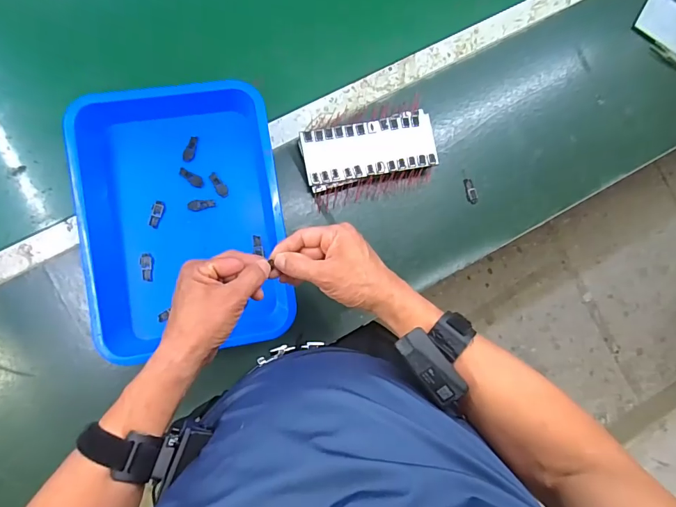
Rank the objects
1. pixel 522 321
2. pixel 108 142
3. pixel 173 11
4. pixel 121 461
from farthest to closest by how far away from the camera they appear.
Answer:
pixel 522 321
pixel 173 11
pixel 108 142
pixel 121 461

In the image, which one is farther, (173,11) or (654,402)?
(654,402)

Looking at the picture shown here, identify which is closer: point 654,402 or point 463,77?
point 463,77

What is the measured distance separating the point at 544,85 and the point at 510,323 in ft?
3.157

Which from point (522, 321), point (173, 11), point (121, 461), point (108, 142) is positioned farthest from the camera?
point (522, 321)

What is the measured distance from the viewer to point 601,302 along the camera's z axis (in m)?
1.487

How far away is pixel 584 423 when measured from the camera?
33.9 cm

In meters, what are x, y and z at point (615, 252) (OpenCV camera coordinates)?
(0.999, -0.003, 1.471)

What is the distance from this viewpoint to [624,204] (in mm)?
1489

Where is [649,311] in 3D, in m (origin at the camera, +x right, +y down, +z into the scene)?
(1.147, 0.213, 1.506)

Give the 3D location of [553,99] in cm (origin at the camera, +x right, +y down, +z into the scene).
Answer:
(35.7, -25.5, 67.4)

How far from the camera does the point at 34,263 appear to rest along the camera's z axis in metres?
0.565

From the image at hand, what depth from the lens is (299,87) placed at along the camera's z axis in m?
0.632

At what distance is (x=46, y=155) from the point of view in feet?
2.213

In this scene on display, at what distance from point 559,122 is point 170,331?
67.0 cm

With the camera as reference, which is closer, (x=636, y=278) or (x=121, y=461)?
(x=121, y=461)

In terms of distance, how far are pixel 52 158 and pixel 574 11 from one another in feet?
2.989

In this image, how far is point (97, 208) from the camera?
0.563 m

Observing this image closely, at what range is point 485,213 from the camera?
0.650 m

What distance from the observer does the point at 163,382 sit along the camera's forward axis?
34.7 cm

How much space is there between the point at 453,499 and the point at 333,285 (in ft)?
0.706

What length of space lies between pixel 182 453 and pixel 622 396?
164.2cm

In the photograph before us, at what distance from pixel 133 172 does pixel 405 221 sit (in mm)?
409
